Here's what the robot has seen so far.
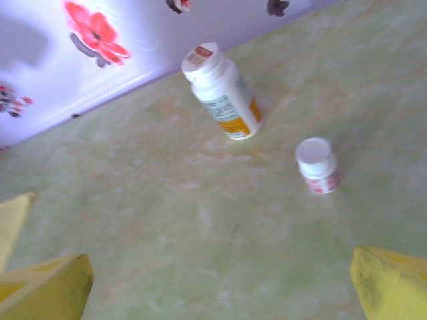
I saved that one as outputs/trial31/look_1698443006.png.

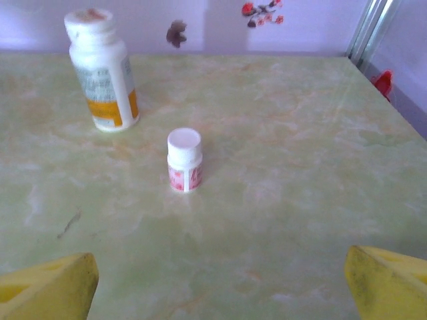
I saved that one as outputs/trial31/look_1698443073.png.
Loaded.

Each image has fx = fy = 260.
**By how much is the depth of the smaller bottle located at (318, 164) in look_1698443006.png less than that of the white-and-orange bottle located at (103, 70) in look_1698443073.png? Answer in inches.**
1.3 inches

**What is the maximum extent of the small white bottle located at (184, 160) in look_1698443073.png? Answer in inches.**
2.2 inches

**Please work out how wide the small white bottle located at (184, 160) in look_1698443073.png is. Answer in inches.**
1.1 inches

